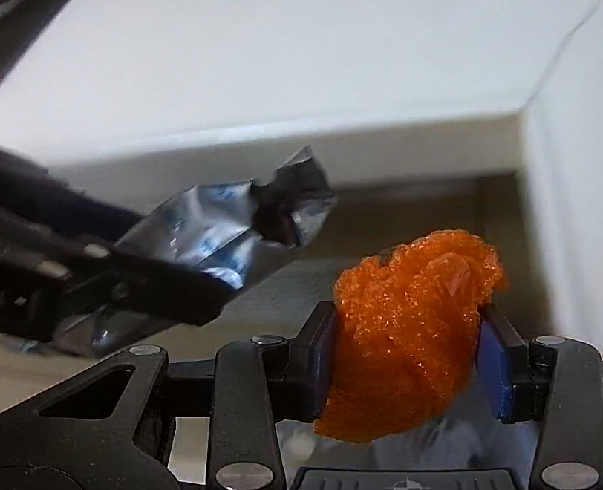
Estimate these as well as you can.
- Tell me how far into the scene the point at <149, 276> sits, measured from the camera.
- ~6.1 in.
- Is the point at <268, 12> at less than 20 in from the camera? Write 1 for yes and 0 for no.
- 1
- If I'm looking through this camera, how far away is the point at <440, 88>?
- ~9.6 in.
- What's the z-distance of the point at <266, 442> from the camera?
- ~2.7 in.
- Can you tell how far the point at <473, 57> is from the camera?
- ~9.9 in.
